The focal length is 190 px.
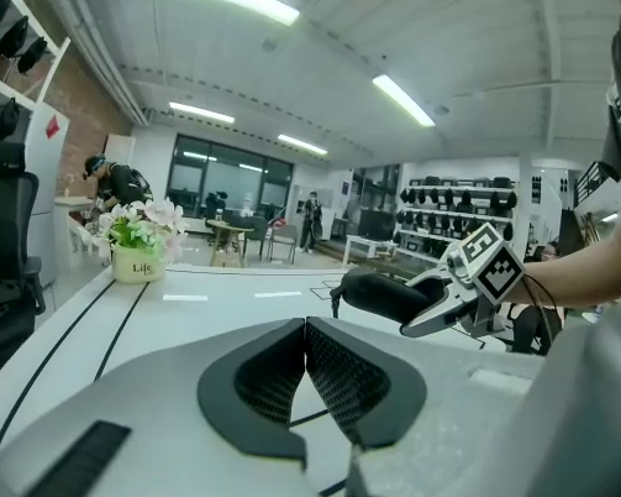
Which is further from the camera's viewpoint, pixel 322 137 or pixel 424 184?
pixel 322 137

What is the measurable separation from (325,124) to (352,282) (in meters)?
3.982

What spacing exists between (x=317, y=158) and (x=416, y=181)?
2488mm

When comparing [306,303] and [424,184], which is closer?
[306,303]

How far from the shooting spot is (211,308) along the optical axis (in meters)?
0.337

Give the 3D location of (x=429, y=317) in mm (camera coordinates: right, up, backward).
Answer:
(161, -98, -230)

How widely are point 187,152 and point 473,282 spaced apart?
5541 millimetres

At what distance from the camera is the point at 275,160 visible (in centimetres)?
445.0

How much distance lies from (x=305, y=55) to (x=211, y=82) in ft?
5.687

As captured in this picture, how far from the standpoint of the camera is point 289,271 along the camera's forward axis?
0.659m

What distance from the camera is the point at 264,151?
4354 millimetres

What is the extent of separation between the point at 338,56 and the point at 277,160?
335.2 centimetres

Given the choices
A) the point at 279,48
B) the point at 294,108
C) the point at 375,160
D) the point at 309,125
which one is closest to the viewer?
the point at 279,48

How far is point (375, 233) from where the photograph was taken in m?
2.938

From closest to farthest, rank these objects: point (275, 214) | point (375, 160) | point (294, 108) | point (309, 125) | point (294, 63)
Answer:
1. point (294, 63)
2. point (294, 108)
3. point (309, 125)
4. point (375, 160)
5. point (275, 214)

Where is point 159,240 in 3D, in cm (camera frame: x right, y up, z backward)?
(-28.0, 0.7, -29.2)

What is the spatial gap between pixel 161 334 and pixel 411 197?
11.974 feet

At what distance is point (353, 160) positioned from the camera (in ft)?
13.743

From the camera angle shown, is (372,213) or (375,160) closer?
(372,213)

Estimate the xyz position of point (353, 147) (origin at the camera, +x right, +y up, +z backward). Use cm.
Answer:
(106.6, 241.9, -403.9)

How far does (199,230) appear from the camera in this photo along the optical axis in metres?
4.545

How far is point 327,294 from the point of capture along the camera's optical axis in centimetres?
51.7

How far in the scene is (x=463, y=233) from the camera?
2424 millimetres
